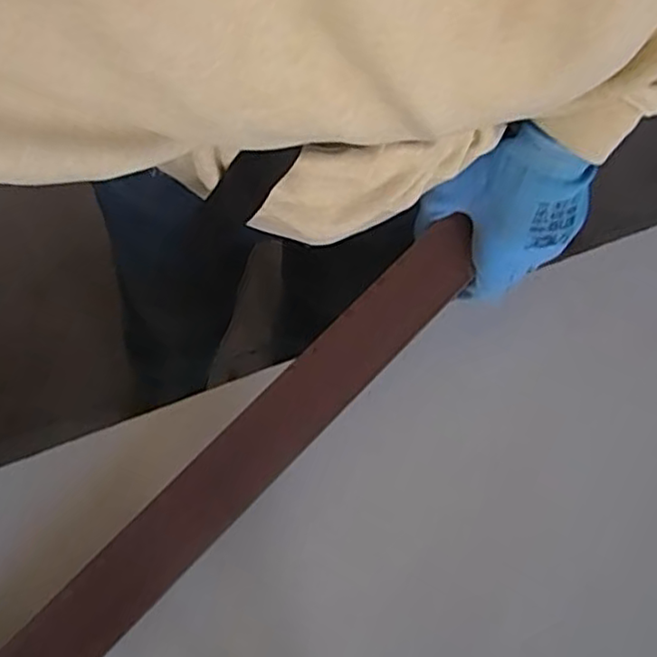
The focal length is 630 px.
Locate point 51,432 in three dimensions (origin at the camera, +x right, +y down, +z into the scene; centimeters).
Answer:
(-54.2, 20.2, 116.2)

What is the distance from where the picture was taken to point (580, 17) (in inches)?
9.24

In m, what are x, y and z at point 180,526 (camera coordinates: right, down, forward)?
(-0.099, 0.130, 0.406)

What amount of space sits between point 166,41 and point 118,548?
1.059 feet

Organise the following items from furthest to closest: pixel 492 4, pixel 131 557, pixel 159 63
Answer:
pixel 131 557 → pixel 492 4 → pixel 159 63

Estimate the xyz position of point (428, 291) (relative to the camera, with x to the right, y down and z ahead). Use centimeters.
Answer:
(6.8, -2.6, 47.3)

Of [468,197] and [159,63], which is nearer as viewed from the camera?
[159,63]

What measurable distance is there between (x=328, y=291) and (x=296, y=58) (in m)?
0.499

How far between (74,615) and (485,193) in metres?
0.393

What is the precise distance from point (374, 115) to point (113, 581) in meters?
0.321

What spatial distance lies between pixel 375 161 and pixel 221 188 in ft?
0.315

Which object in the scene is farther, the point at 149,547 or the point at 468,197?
the point at 468,197

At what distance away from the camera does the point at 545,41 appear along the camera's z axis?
24.4cm

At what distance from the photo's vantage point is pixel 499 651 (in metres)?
0.957

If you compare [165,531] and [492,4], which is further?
[165,531]

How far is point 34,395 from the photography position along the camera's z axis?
1.157 m

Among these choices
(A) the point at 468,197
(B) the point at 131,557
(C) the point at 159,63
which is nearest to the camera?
(C) the point at 159,63

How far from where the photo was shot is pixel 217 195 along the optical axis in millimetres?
400

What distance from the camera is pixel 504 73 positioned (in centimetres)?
25.5

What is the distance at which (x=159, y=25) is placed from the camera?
189mm

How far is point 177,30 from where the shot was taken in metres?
0.194

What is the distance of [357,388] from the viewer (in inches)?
17.55

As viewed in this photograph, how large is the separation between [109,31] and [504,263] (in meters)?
0.350
